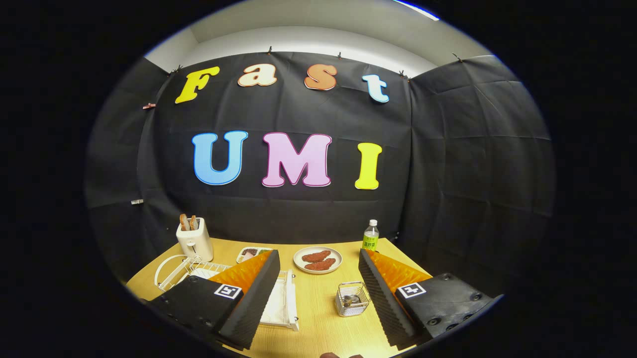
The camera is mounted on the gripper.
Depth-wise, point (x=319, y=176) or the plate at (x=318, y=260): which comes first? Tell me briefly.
Looks like the plate at (x=318, y=260).

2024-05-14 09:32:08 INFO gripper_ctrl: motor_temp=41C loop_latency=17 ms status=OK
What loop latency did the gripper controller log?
17 ms

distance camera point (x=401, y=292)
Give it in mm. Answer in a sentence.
I'd say 61 millimeters.

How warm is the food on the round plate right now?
The photo can't show its temperature, so I can't tell.

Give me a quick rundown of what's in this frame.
A fisheye view shows two gripper jaws with orange inner parts and square markers reaching over a table. On the table are a plate with reddish-brown food, a small clear container, a bottle with a green label and a white holder with utensils. Behind it, colourful letters spelling "Fast UMI" hang on a black curtain.

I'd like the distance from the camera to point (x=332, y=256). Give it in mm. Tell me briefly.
About 639 millimeters from the camera.

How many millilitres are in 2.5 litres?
2500 mL

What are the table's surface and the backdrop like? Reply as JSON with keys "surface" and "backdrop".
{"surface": "light wood-look tabletop", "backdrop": "black fabric curtain"}

